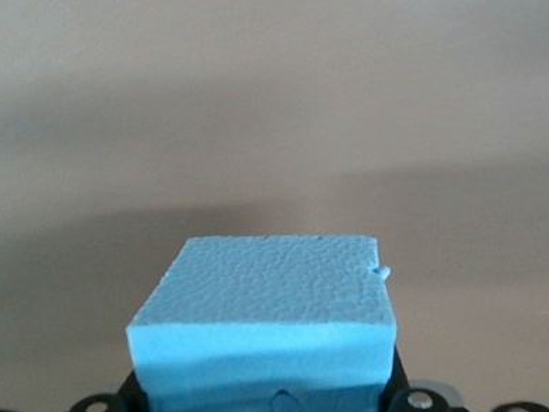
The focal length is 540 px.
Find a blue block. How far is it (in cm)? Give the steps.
Pixel: (261, 339)
Edges: (133, 361), (391, 361)
Size in the image = 391 - 133 = 258 px
Physical size ~ 5.5 cm
Distance = focal length * physical size / size in the image = 540 * 5.5 / 258 = 11.5 cm
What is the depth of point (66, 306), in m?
0.268
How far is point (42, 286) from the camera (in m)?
0.265
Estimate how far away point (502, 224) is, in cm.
26.6
